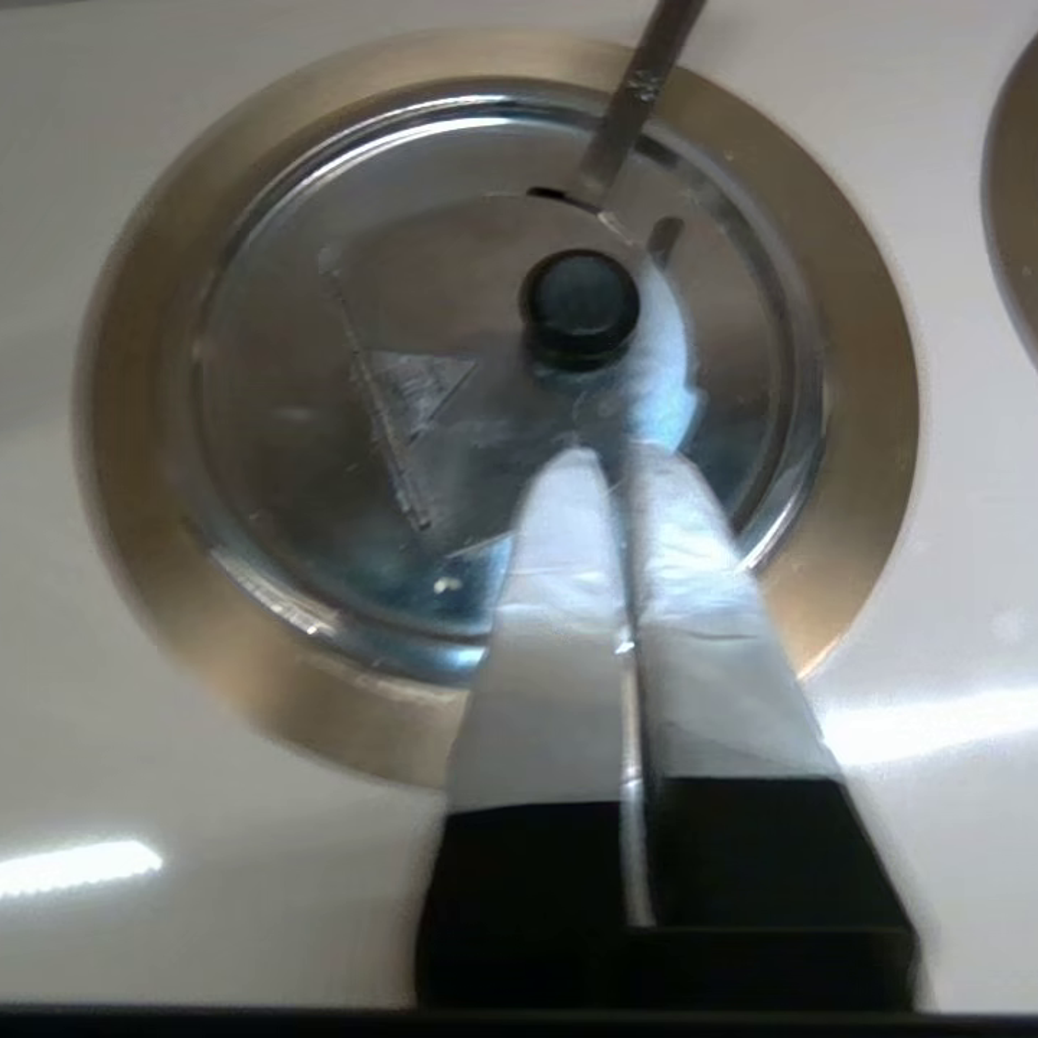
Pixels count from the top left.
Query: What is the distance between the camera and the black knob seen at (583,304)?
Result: approx. 33.4cm
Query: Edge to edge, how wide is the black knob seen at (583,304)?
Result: approx. 4.2cm
